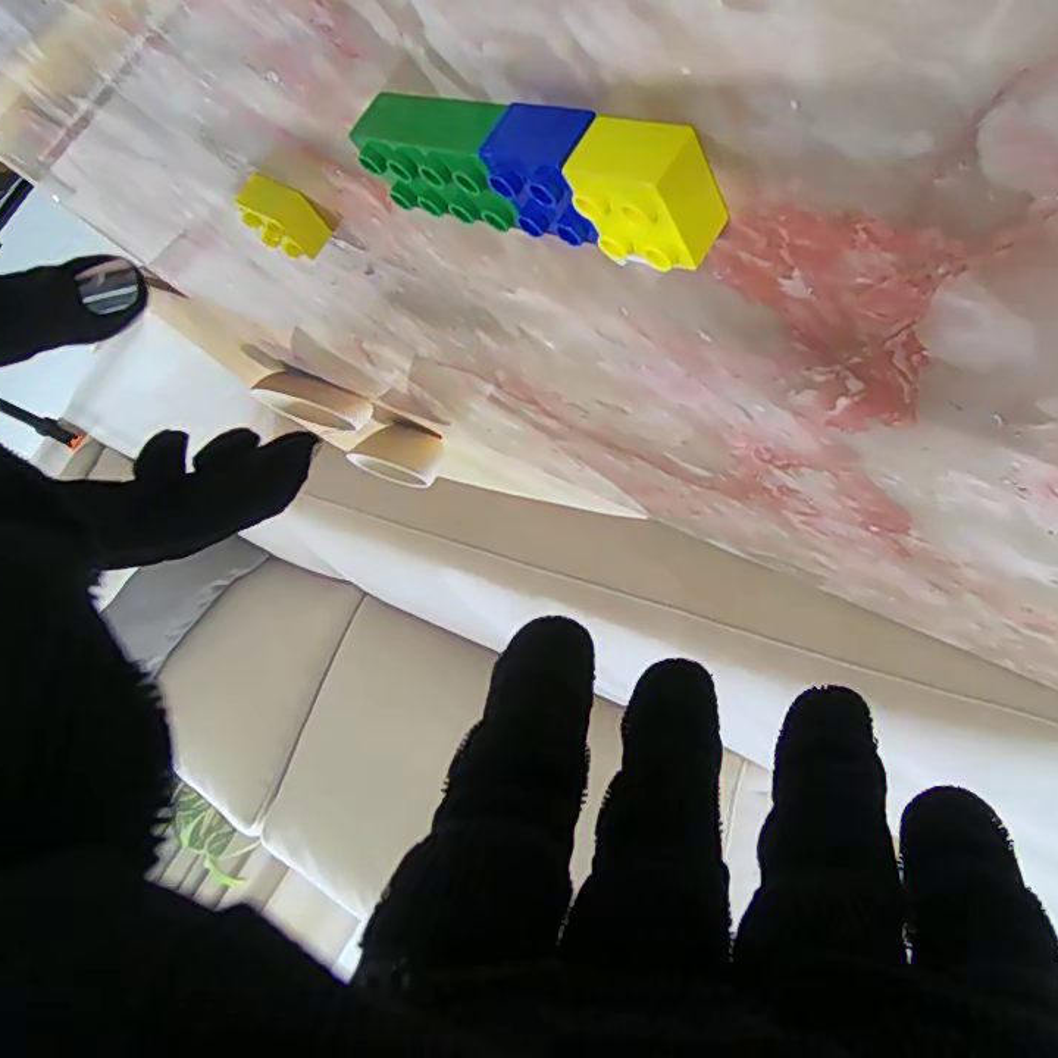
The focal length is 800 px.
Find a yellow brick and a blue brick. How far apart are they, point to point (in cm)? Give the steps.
Yellow brick: at (639, 178), depth ≈ 19.7 cm
Blue brick: at (535, 137), depth ≈ 21.7 cm
Difference across the image ≈ 3.4 cm
Depth difference = 21.7 − 19.7 = 2.0 cm
Straight-line distance = √(difference across the image² + depth difference²) = √(3.4² + 2.0²) = 3.9 cm
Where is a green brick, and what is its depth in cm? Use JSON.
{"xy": [418, 134], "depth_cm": 23.7}
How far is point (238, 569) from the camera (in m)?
0.808
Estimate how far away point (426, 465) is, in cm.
75.9
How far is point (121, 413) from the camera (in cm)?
100.5
